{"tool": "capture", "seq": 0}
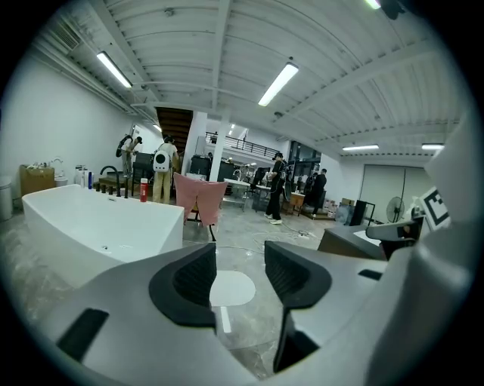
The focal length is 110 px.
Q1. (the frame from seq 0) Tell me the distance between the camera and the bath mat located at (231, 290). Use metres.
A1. About 0.78 metres.

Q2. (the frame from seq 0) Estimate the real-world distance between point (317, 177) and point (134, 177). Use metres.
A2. It comes to 5.45 metres.

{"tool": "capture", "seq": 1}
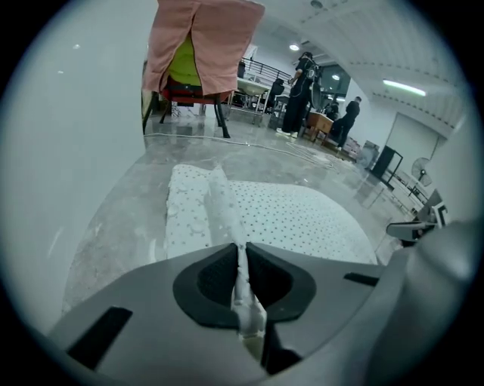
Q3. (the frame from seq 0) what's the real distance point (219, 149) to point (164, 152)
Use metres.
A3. Somewhere around 1.46 metres.

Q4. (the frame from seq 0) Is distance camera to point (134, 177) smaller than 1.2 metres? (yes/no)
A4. No.

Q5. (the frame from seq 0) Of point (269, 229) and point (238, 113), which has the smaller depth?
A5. It looks like point (269, 229) is nearer.

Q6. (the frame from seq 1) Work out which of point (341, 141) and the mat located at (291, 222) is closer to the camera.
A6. The mat located at (291, 222) is closer.

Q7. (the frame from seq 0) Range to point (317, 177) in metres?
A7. Looks like 3.49 metres.

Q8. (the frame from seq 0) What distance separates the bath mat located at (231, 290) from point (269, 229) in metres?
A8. It comes to 1.63 metres.

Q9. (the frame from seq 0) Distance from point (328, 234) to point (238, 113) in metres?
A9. They're about 3.53 metres apart.

